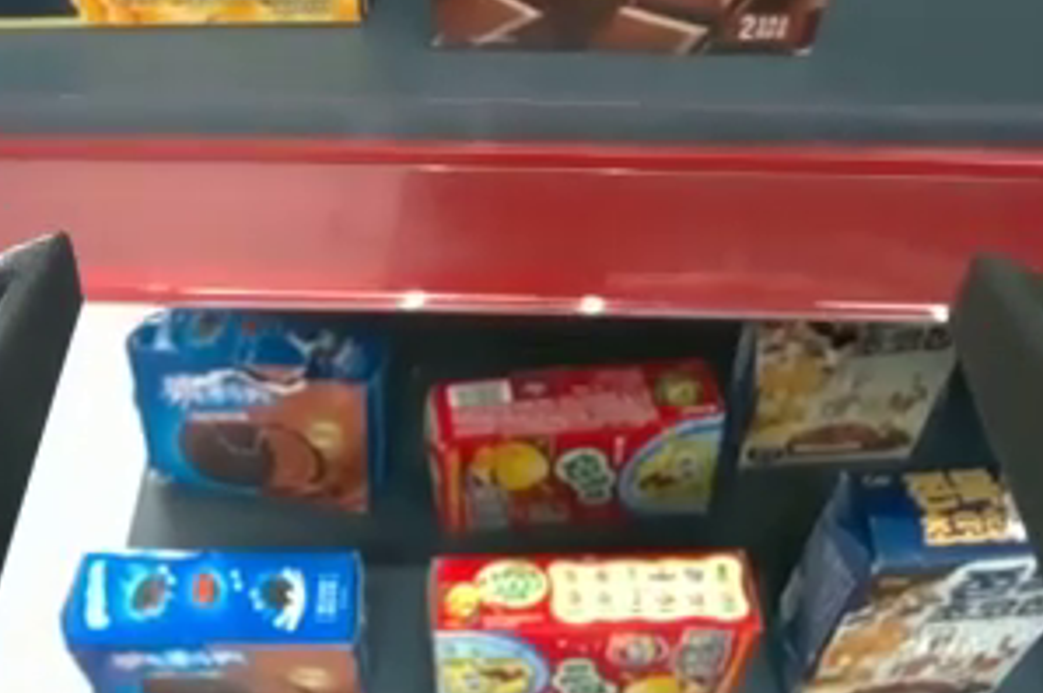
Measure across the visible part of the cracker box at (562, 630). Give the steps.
Real size ≈ 14.6 cm
Edges: (435, 630), (757, 630)
Size in the image = 757 − 435 = 322 px
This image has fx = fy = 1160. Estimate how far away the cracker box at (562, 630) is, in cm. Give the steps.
Depth = focal length × real size ÷ size in the image = 1160 × 14.6 ÷ 322 = 52.6 cm
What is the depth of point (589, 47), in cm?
25.7
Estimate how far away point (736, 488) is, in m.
0.637
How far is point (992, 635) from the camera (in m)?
0.508
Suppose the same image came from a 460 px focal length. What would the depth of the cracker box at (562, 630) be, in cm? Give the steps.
Depth = focal length × real size ÷ size in the image = 460 × 14.6 ÷ 322 = 20.9 cm
